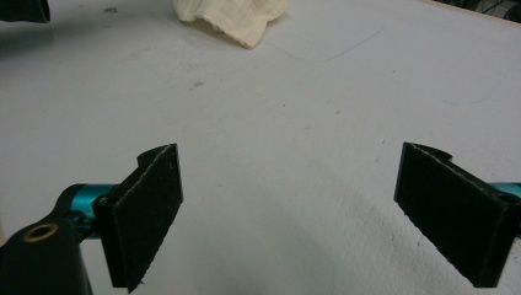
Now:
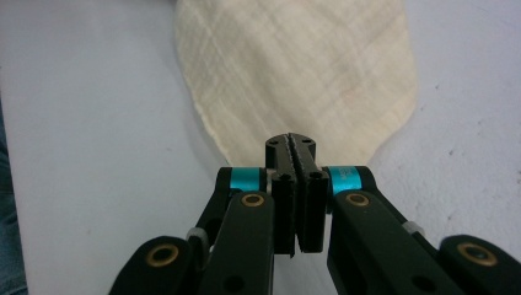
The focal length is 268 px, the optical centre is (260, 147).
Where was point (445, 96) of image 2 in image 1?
[391, 147]
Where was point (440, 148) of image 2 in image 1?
hidden
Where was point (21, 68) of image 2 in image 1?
[17, 166]
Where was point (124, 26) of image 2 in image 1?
[116, 118]
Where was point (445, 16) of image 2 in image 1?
[375, 88]
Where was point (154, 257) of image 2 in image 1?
on the gripper
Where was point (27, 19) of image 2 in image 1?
[20, 120]
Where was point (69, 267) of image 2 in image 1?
out of view
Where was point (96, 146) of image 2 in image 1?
hidden
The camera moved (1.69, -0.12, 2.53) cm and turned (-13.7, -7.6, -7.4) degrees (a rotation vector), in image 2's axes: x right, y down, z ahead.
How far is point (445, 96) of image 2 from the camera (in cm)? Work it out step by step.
Same point in image 1: (391, 147)
Lens distortion: small
Without the rotation = (391, 147) rotated by (13.7, 7.6, 7.4) degrees = (445, 101)
Parallax in y = 101 - 96 = 5 px, too small to triangulate
Depth by eye: about 14.6 cm
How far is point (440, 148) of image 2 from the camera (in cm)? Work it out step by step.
Same point in image 1: hidden, so can't triangulate
Depth by eye: about 13.1 cm
